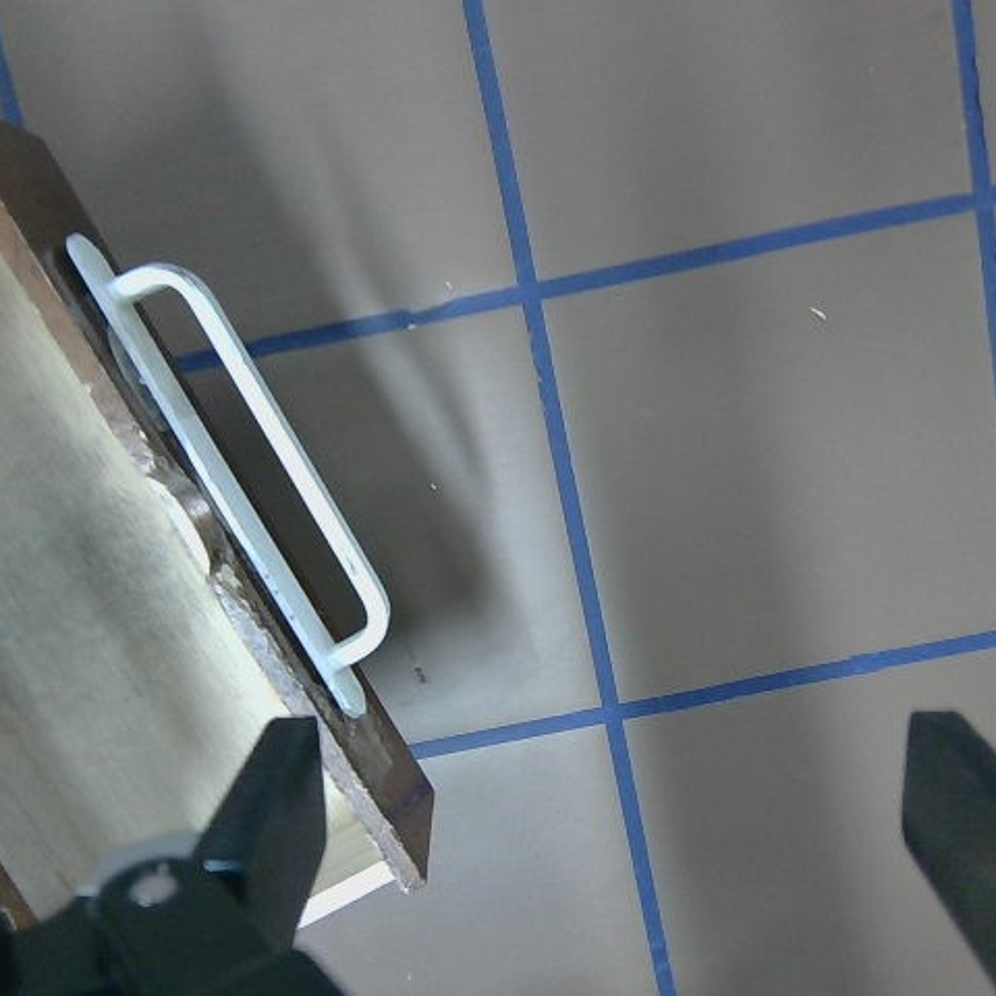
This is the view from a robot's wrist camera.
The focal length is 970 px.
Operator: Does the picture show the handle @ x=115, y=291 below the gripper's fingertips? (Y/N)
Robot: N
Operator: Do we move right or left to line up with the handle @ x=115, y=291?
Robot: left
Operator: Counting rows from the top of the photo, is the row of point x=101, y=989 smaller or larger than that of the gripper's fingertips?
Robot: larger
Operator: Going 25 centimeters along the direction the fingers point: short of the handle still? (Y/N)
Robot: N
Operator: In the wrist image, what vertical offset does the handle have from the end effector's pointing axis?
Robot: 7.0 centimeters up
